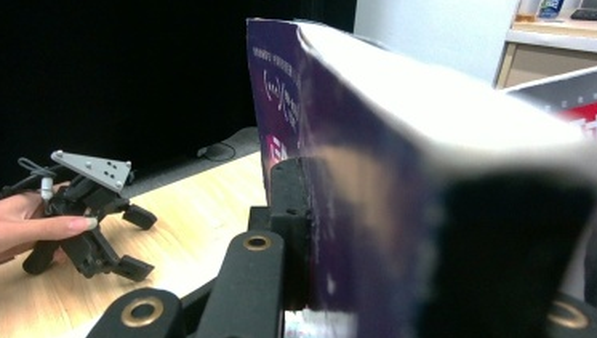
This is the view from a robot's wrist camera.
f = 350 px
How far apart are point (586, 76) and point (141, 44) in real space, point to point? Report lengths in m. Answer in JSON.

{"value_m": 1.41}

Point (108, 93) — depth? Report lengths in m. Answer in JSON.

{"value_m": 1.28}

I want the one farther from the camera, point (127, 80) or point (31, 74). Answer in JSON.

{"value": "point (127, 80)"}

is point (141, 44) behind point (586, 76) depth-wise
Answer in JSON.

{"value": true}

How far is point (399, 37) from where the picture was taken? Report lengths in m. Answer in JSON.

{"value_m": 1.59}

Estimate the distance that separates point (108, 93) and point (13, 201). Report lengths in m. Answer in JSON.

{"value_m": 1.08}

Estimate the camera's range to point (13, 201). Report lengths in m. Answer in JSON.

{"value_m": 0.35}

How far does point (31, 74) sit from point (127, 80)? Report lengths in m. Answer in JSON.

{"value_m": 0.31}

